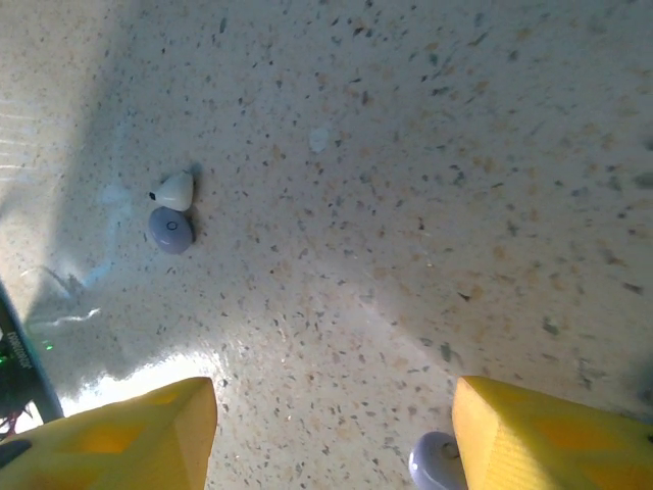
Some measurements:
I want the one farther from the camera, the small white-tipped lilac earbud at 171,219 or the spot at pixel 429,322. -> small white-tipped lilac earbud at 171,219
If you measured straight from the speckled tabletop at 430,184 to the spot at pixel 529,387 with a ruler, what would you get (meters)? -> 0.054
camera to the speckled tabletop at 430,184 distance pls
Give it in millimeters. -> 103
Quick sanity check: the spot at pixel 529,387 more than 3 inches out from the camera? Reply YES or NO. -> YES
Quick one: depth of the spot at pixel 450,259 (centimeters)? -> 10.2
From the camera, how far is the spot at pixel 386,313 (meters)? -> 0.115
